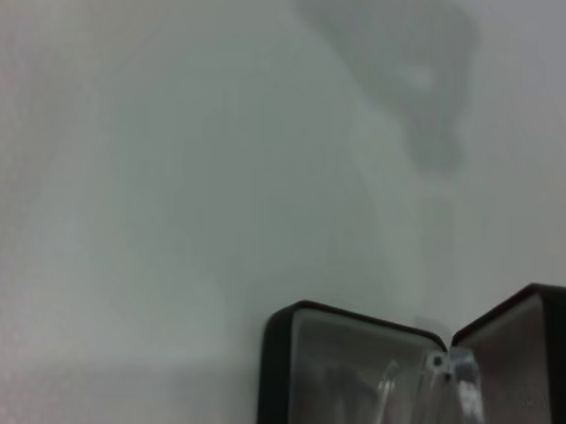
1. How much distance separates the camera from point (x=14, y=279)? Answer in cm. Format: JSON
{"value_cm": 19.3}
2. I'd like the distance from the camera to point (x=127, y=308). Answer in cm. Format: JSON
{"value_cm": 20.7}
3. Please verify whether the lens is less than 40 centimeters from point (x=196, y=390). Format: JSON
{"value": true}
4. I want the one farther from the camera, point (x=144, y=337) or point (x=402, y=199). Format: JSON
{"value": "point (x=402, y=199)"}
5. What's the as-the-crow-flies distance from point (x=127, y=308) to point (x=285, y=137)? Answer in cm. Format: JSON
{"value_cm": 8.5}
